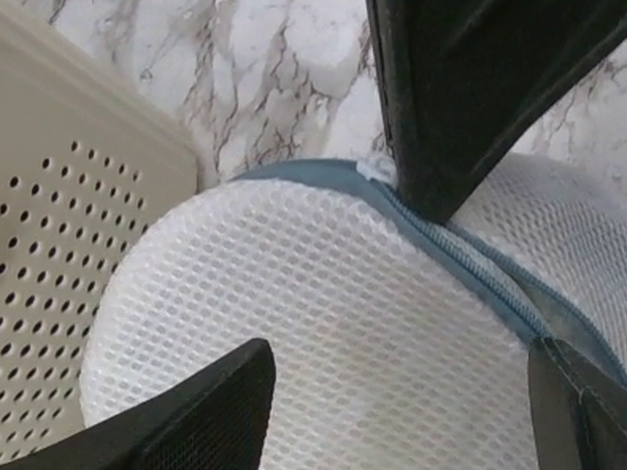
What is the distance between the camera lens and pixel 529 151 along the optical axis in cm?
32.1

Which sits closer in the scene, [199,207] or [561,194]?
[561,194]

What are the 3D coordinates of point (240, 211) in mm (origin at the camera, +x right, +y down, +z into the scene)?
(-17, -6, 178)

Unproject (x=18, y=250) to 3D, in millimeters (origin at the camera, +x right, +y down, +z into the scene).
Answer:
(-105, 6, 272)

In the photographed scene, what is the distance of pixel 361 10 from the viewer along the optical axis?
1.208ft

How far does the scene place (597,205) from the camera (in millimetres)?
168

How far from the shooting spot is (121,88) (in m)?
0.313

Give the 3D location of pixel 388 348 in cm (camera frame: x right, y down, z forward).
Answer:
(1.8, 2.7, 16.3)

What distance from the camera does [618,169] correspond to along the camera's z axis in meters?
0.304

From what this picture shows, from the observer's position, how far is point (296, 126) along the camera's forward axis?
14.44 inches

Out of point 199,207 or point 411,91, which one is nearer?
point 411,91

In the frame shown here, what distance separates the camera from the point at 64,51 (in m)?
0.278

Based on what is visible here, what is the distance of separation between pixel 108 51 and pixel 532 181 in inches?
12.44

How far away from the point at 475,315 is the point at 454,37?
61 millimetres

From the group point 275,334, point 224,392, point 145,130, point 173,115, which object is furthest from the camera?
point 173,115

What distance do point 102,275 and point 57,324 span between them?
2.8cm

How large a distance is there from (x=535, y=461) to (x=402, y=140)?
0.271ft

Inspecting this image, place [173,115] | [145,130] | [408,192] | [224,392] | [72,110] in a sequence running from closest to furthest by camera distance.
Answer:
[224,392] < [408,192] < [72,110] < [145,130] < [173,115]

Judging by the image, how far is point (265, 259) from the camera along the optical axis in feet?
0.572

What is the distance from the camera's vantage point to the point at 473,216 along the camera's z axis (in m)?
0.155

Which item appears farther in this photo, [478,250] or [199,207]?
[199,207]

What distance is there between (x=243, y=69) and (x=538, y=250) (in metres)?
0.263

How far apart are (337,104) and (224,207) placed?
0.630ft
